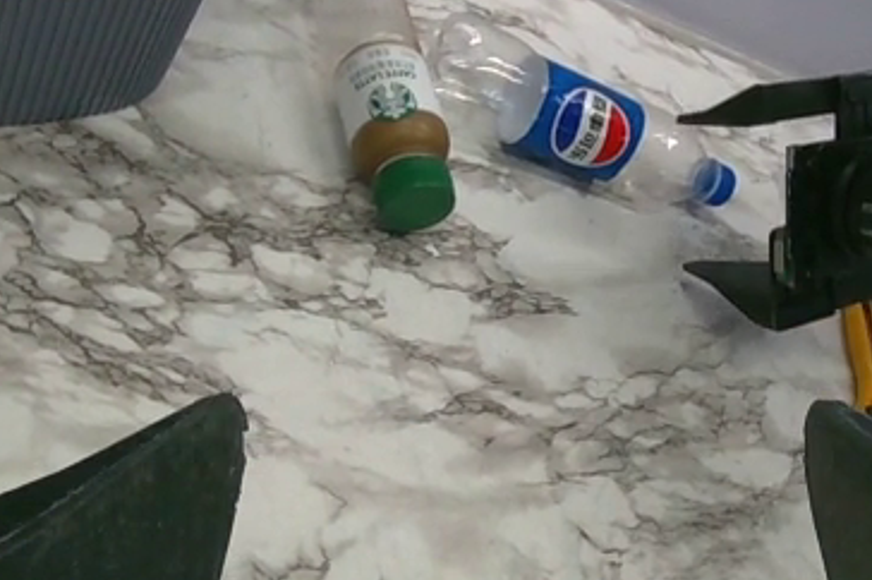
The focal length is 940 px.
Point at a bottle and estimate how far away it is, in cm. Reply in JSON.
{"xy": [561, 121], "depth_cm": 56.0}
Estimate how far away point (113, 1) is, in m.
0.37
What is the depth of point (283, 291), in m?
0.43
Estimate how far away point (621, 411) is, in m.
0.52
